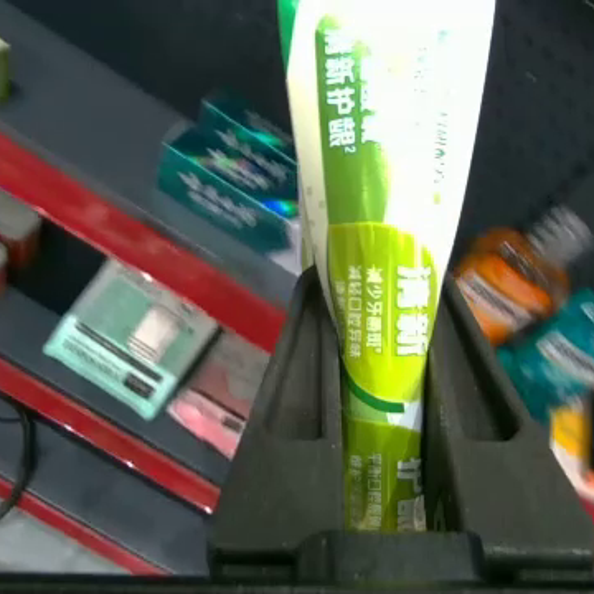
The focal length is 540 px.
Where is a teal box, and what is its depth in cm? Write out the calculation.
Location: (213, 179)
Edge pixels: (215, 223), (248, 160)
Size in the image = sqrt((248 - 215)**2 + (223 - 160)**2) = 71 px
Physical size ~ 6.0 cm
Distance = focal length * physical size / size in the image = 540 * 6.0 / 71 = 45.6 cm
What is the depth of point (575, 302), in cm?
43.3
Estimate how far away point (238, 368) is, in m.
0.84
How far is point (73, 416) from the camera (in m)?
0.76
